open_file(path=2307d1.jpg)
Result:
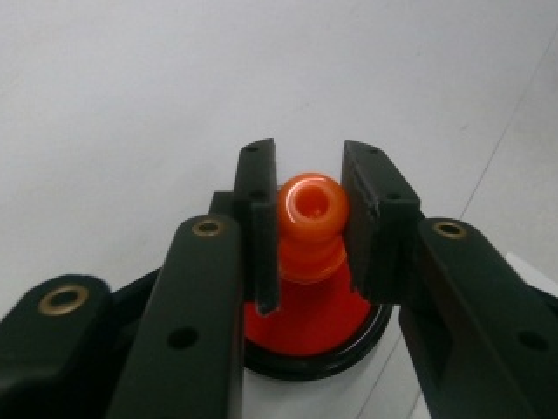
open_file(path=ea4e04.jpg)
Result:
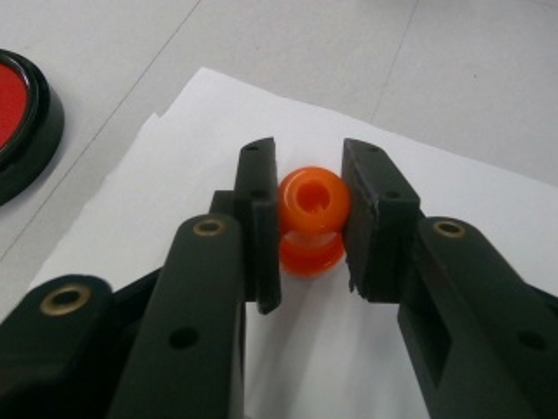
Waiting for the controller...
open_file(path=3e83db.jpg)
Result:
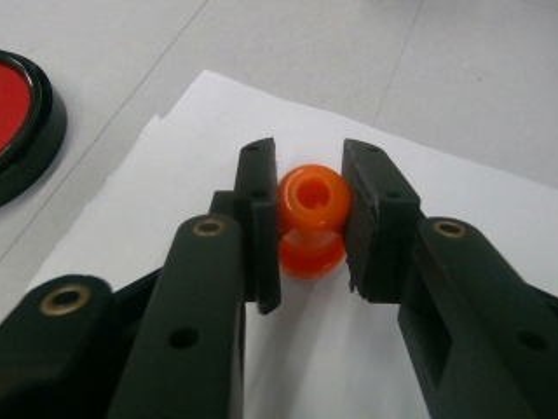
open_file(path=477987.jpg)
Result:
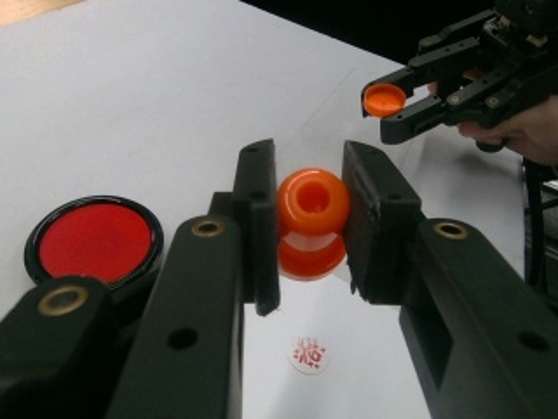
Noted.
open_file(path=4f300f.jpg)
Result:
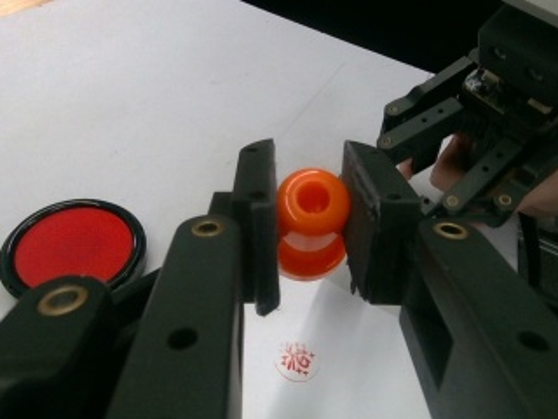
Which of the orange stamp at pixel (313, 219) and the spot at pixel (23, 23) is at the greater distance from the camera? The spot at pixel (23, 23).
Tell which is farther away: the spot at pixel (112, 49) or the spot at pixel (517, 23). The spot at pixel (112, 49).
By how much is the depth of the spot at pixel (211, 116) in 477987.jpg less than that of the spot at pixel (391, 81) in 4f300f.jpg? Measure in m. 0.102 m.
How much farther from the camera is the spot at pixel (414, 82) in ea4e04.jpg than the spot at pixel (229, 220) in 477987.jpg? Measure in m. 0.074 m.
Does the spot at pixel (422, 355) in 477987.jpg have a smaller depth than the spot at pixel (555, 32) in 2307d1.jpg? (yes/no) Yes.
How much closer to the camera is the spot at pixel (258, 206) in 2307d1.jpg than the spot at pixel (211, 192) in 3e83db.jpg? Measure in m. 0.049 m.
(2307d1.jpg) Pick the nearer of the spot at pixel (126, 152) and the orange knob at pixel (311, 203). The orange knob at pixel (311, 203).
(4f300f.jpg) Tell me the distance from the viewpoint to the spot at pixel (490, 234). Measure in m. About 0.285 m.
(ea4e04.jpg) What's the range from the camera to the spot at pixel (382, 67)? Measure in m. About 0.153 m.
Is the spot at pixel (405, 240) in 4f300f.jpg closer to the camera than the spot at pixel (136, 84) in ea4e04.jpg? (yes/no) Yes.
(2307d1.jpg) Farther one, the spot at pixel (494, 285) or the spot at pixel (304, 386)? The spot at pixel (304, 386).
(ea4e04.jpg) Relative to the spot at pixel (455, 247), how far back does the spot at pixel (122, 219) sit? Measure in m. About 0.054 m.
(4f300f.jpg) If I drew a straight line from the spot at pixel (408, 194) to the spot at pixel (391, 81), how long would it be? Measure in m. About 0.384 m.
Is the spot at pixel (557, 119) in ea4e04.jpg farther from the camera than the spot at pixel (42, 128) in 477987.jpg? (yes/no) No.
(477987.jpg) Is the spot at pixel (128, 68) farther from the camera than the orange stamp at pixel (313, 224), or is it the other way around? The spot at pixel (128, 68).
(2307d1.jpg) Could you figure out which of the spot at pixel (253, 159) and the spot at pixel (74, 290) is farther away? The spot at pixel (253, 159).
